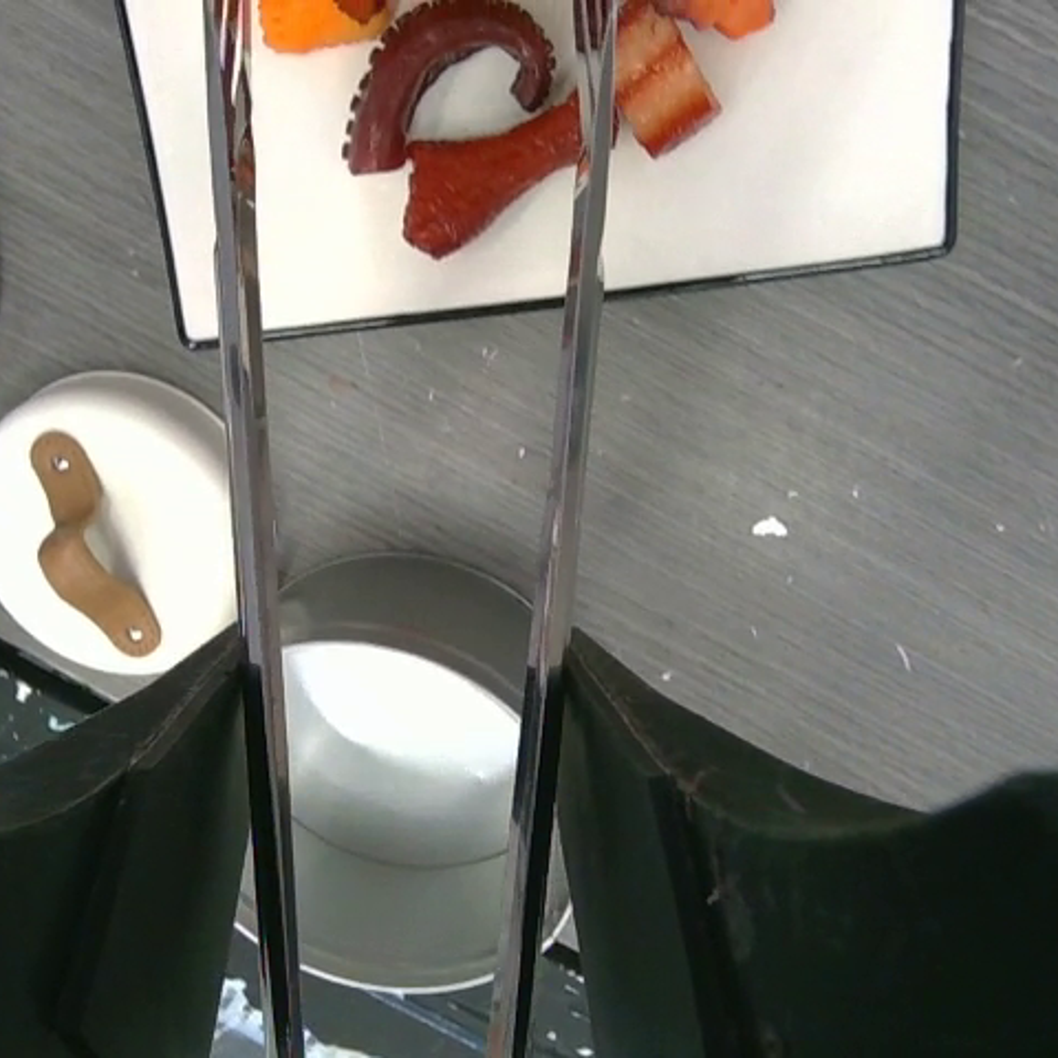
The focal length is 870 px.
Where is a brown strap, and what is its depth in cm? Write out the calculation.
Location: (113, 605)
Opposite edges: (35, 439), (123, 653)
Apparent size = √((123 - 35)² + (653 - 439)²) = 231 px
True size ≈ 7.9 cm
Distance from the camera = focal length · true size / apparent size = 870 · 7.9 / 231 = 29.8 cm
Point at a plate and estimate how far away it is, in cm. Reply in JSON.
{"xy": [823, 164], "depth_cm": 22.3}
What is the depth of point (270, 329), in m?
0.258
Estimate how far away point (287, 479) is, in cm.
30.0
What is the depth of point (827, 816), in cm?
6.8
